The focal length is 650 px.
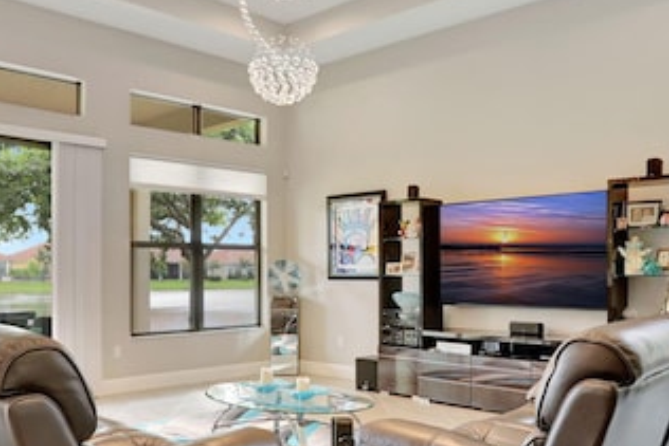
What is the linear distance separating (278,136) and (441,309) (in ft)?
9.89

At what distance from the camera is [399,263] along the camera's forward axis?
6661 millimetres

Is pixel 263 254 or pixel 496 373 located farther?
pixel 263 254

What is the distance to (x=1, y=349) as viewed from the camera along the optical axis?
6.18 ft

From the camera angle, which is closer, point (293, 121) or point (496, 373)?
point (496, 373)

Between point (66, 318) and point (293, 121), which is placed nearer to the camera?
point (66, 318)

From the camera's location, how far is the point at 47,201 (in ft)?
20.1

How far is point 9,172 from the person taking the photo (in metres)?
5.96

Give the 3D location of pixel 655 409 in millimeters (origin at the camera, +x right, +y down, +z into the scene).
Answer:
(1149, 671, 2305)

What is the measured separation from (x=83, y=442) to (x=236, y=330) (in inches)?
209

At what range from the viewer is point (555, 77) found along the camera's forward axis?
19.3 feet

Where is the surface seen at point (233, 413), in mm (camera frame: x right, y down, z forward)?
(-823, 1570, 5265)

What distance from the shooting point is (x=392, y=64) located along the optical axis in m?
7.11

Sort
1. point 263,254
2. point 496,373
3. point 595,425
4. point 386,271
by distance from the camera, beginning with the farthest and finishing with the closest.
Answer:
point 263,254 > point 386,271 > point 496,373 > point 595,425

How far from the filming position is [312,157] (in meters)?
7.81

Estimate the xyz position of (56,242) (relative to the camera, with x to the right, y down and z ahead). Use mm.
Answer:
(-2581, 187, 6030)

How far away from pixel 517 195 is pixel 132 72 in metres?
3.99

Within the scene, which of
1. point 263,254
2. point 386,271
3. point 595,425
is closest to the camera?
point 595,425

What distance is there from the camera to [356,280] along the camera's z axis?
23.7 ft

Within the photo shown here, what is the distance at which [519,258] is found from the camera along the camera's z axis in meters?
5.82

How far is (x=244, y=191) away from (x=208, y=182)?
513 millimetres

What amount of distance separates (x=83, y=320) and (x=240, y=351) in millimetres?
1967

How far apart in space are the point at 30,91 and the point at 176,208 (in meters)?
1.83
